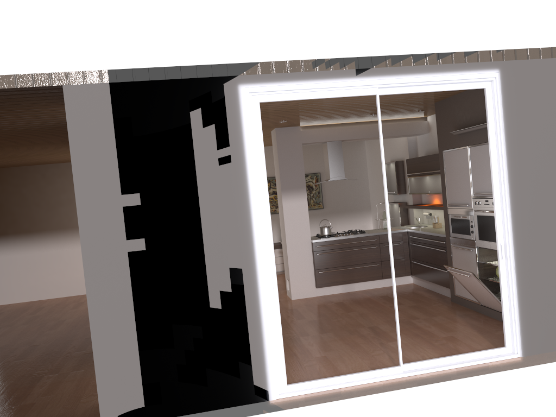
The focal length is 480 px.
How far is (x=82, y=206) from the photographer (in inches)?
147

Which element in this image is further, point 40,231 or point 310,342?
point 40,231

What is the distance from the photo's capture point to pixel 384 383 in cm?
419

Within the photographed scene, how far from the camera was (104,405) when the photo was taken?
3789 mm

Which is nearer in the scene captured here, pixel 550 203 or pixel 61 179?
pixel 550 203

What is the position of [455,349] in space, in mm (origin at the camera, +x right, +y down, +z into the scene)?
(1763, 1397, 4774)

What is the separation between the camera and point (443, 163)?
639cm

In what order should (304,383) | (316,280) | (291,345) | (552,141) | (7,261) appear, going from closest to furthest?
(304,383)
(552,141)
(291,345)
(316,280)
(7,261)

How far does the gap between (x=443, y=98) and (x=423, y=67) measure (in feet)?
7.06

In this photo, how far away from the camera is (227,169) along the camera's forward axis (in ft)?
12.8

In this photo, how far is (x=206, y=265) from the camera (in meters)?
3.90

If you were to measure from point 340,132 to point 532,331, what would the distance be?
4194 mm

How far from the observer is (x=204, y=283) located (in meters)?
3.90

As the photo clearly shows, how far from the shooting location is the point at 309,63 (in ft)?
13.2

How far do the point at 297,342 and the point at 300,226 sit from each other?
8.00 ft

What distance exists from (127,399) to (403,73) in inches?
139

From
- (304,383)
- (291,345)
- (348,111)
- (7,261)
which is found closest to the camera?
(304,383)

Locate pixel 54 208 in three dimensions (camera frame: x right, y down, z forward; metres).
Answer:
(-4.50, -0.01, 9.69)

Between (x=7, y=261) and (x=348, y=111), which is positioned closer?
(x=348, y=111)

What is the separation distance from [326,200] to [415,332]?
5497 millimetres

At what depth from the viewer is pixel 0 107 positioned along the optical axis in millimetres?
4242

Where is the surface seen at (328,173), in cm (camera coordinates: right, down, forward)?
(81, -57, 779)

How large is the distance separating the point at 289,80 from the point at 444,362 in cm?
285
